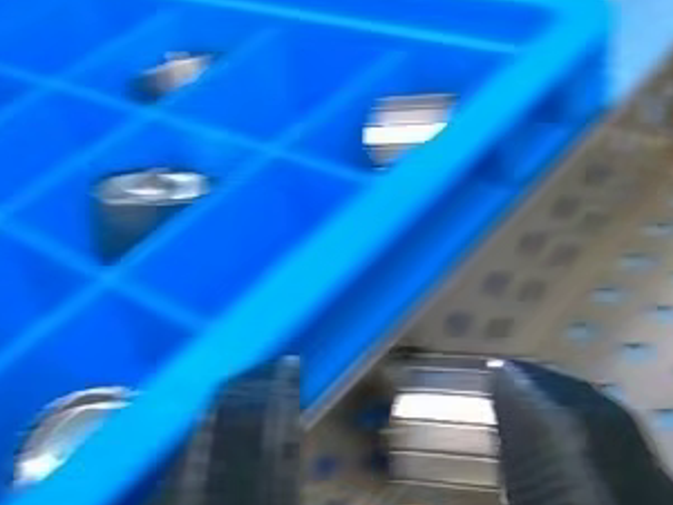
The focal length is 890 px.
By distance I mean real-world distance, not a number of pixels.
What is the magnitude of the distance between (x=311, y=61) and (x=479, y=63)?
0.06 metres

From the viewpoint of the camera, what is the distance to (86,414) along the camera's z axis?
16.8 cm

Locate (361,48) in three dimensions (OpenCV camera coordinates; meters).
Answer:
(0.007, -0.061, 0.269)

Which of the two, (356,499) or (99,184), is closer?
(356,499)

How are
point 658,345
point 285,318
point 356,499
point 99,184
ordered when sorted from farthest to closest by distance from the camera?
point 99,184, point 658,345, point 356,499, point 285,318

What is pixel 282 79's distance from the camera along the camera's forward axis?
284mm

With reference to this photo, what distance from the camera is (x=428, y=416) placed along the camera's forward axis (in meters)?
0.16

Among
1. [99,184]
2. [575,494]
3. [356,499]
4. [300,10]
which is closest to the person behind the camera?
[575,494]

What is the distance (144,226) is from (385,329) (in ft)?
0.30

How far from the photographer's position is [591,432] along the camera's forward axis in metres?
0.08

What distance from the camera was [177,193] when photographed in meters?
0.23

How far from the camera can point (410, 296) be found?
0.18 metres

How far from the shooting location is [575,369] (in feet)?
0.68

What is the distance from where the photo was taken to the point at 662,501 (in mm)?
71

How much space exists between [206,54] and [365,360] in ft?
0.55

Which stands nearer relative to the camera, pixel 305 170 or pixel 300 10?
pixel 305 170

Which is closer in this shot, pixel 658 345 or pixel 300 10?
pixel 658 345

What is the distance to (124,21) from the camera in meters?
0.33

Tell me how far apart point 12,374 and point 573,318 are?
0.13 meters

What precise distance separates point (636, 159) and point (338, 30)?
96mm

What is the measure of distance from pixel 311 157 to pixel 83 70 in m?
0.10

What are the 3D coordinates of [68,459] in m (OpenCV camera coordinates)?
(-0.040, 0.031, 0.128)

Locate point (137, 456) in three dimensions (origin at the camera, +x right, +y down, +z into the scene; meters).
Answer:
(-0.030, 0.031, 0.129)
